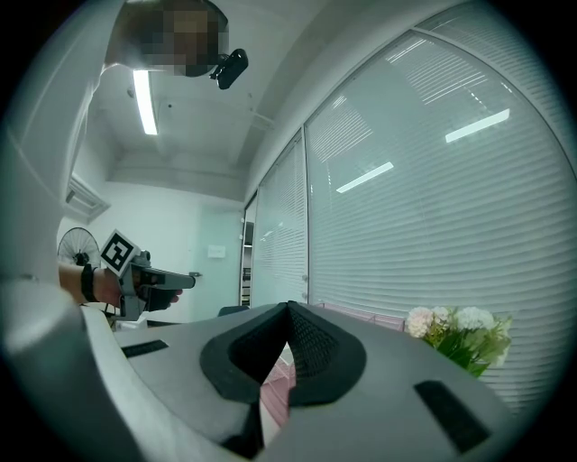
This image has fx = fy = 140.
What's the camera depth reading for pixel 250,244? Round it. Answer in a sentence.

The camera is 2.7 meters from pixel 250,244.

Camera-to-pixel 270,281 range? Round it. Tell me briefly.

Roughly 1.2 meters from the viewpoint.

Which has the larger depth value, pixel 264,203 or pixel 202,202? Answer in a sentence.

Pixel 202,202, it's more distant.

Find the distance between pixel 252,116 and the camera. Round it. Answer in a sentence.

The camera is 1.7 meters from pixel 252,116.

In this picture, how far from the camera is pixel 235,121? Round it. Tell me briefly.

Around 1.9 meters.

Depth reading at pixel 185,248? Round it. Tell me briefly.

Looks like 2.0 meters.

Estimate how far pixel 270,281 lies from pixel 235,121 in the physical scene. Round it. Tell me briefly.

Approximately 2.6 meters.

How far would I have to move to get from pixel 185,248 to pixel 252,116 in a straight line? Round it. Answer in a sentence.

It comes to 2.5 meters.

